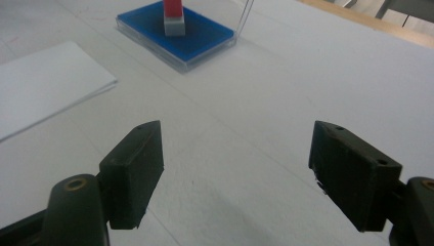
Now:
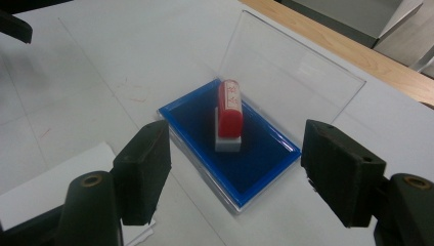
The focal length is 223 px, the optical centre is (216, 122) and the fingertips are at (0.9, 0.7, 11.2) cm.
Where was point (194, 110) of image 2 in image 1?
[149, 16]
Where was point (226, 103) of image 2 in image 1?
out of view
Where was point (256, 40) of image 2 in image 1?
out of view
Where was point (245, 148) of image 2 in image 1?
[189, 32]
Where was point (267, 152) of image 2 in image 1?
[207, 34]
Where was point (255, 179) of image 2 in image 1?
[197, 48]
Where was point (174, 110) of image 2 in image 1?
[132, 16]
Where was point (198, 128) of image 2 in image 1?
[151, 25]
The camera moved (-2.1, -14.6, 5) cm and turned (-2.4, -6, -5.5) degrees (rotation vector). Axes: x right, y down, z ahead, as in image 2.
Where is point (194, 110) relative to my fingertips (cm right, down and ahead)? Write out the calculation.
In image 1: (149, 16)
Lens distortion: small
With the camera's turn undone = (149, 16) rotated by (2.4, 6, 5.5) degrees = (183, 2)
Shift in y = 2 - 110 = -108 px
Pixels from centre = 2 - 122 = -120 px
Depth = (focal length · move down - pixels from centre · move ahead) / shift = (223 · (-14.6) - (-120) · 5) / (-108) = (-3255.8 - (-600)) / (-108) = -2655.8 / (-108) = 24.6 cm
Right of the camera = (x - centre x) · depth / focal length = (194 - 216) · 24.6 / 223 = -2.4 cm
Down from the camera = (y - centre y) · depth / focal length = (110 - 122) · 24.6 / 223 = -1.3 cm
Offset = (right, down, depth) - fingertips = (-2.4, -1.3, 24.6) - (0.9, 0.7, 11.2) = (-3.3, -2.0, 13.4) cm
Would the fingertips close on that exact spot? no
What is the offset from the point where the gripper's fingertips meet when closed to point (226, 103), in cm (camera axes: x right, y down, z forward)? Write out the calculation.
In image 1: out of view, so can't triangulate
Depth ≈ 18.2 cm
Right of the camera = (x - centre x) · depth / focal length = (226 - 216) · 18.2 / 223 = 0.8 cm
Down from the camera = (y - centre y) · depth / focal length = (103 - 122) · 18.2 / 223 = -1.6 cm
Offset = (right, down, depth) - fingertips = (0.8, -1.6, 18.2) - (0.9, 0.7, 11.2) = (-0.1, -2.3, 7.0) cm
Would the fingertips close on that exact spot? no
